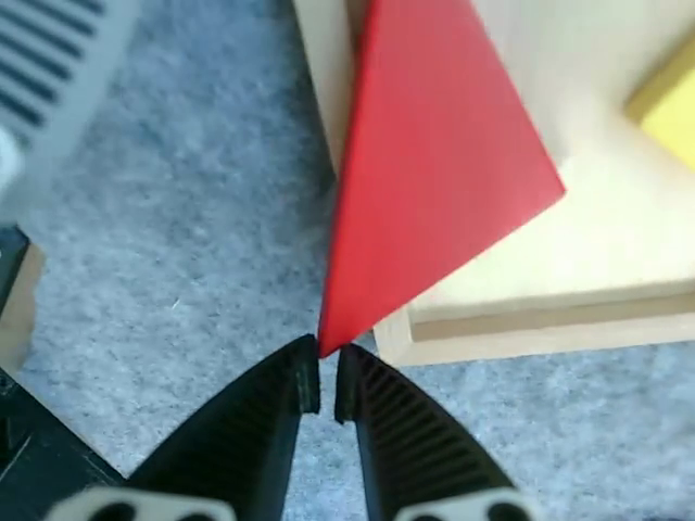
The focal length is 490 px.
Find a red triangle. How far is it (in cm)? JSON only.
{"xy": [434, 162], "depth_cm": 10.9}
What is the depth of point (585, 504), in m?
0.186
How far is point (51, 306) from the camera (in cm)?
14.8
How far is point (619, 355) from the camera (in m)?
0.144
